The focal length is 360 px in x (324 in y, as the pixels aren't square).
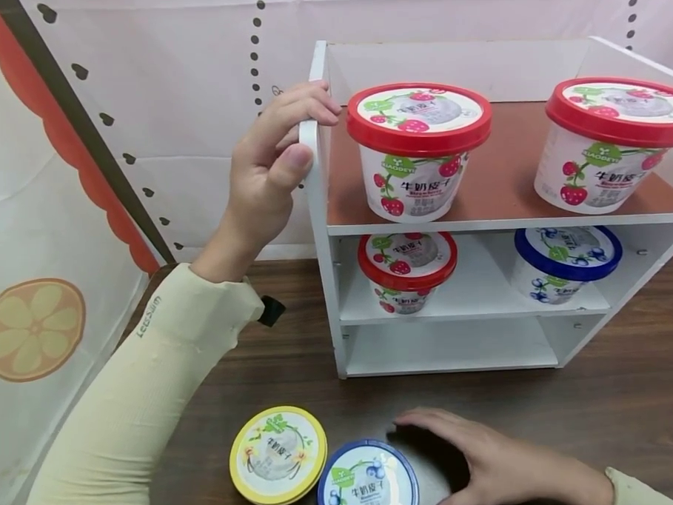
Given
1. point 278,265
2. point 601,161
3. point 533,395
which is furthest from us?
point 278,265

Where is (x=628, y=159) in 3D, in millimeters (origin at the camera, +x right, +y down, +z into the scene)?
(196, -69, 225)

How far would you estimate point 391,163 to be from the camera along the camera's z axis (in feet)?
0.761

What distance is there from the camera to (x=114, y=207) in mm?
583

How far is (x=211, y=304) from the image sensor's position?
0.947 ft

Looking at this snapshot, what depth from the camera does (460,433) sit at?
35.4 centimetres

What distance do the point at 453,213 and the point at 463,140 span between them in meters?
0.081

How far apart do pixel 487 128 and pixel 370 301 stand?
24.5cm

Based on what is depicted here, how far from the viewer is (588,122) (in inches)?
8.78

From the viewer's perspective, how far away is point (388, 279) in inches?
13.69

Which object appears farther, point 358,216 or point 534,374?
point 534,374

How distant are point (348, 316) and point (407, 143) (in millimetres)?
236

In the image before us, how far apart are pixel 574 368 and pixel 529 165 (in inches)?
13.86

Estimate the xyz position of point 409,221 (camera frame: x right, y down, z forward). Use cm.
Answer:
(5.7, -2.7, 27.4)

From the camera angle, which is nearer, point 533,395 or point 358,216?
point 358,216

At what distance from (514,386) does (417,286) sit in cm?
26.5

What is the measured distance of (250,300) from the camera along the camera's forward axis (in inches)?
12.30

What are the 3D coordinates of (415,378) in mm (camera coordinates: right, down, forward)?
(112, 198, 504)

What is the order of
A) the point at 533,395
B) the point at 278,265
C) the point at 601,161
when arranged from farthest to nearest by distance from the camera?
the point at 278,265 > the point at 533,395 > the point at 601,161

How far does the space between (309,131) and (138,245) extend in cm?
51.5

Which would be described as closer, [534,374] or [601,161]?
[601,161]

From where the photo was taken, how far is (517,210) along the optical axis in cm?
28.1

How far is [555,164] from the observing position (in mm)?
261
